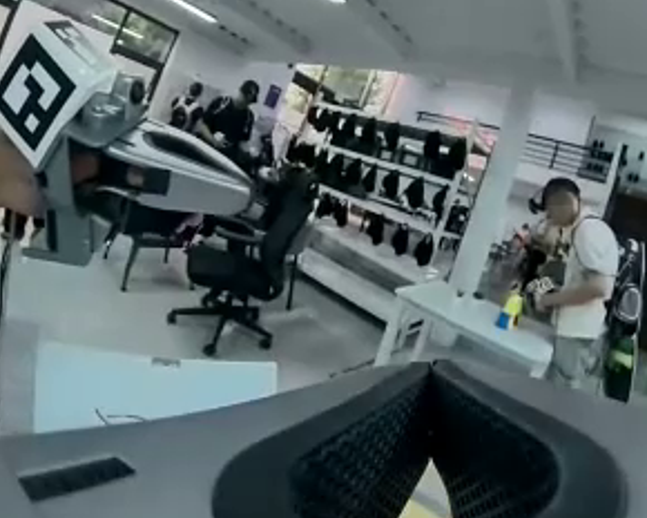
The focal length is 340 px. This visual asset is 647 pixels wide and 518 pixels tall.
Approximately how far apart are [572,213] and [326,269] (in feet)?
9.095

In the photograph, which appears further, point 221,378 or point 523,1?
point 523,1

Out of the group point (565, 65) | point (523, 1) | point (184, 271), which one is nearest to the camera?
point (523, 1)

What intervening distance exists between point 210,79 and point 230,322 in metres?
4.630

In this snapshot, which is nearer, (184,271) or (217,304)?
(217,304)

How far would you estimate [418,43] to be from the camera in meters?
3.158

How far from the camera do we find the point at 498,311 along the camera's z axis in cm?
170.9

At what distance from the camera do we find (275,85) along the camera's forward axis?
5.791m

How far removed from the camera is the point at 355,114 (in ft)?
10.377

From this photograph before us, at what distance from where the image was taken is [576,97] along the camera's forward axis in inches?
82.94

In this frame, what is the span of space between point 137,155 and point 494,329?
158.3 cm

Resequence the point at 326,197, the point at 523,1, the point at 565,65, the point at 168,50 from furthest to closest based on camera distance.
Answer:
the point at 168,50
the point at 326,197
the point at 565,65
the point at 523,1

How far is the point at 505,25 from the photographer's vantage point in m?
2.087

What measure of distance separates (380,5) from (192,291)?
9.875 feet

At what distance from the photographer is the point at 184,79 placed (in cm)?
522.7

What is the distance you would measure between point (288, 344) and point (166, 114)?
4.712 metres

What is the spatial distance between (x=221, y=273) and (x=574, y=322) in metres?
1.878

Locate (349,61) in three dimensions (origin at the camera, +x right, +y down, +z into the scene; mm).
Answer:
(203, -2485, 3900)

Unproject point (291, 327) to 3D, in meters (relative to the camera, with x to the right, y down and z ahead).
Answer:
(-0.251, 0.514, 2.693)

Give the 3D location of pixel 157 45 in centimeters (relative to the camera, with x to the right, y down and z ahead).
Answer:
(-295.2, -327.1, 499.1)

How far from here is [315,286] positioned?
363.3 centimetres

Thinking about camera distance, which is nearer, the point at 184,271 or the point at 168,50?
the point at 184,271

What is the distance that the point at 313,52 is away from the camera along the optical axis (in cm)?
433.4
